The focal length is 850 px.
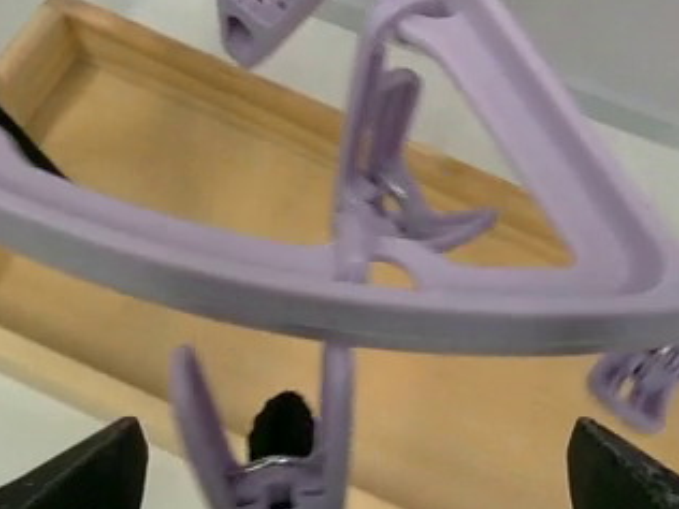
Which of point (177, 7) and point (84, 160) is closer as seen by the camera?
point (84, 160)

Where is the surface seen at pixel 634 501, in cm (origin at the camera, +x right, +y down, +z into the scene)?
(3.9, 3.3, 10.8)

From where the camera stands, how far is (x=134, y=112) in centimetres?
59.8

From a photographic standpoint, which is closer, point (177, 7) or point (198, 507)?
point (198, 507)

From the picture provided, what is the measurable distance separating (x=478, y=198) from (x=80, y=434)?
0.29 m

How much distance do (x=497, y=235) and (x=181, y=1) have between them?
299 millimetres

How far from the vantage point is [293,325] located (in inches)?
4.46

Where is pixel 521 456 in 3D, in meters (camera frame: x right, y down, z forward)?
(0.113, 0.125, 0.509)

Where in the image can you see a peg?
(263, 482)

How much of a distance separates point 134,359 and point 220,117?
18.2 cm

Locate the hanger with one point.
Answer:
(334,282)

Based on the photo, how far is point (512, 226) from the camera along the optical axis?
0.56m

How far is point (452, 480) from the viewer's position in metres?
0.50

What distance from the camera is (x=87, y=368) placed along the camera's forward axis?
1.533 feet

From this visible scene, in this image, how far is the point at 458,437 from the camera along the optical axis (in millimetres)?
512

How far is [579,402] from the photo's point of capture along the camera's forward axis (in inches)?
20.74

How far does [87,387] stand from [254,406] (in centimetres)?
10.2

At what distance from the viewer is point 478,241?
0.57 metres
